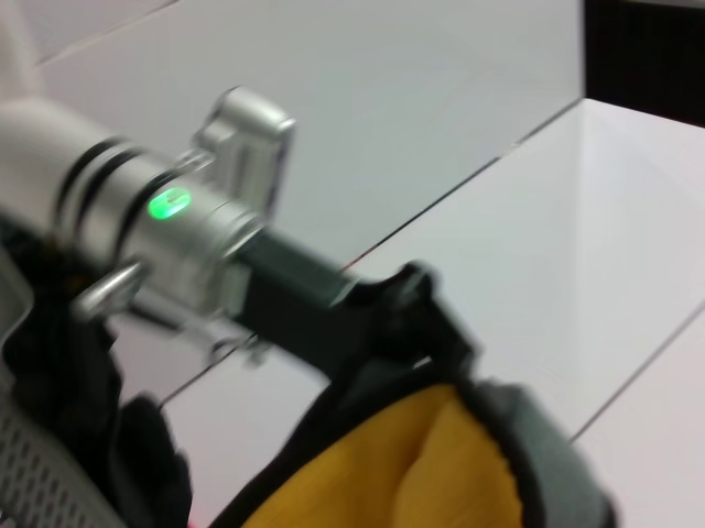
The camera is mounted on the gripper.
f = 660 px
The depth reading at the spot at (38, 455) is 0.429 metres.
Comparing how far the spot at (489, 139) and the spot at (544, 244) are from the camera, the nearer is the spot at (544, 244).
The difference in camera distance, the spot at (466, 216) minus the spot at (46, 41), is 0.311 metres.
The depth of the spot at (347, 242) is 0.886 metres.
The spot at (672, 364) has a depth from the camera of 0.662 metres.
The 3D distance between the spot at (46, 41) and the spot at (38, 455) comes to 0.375 metres.
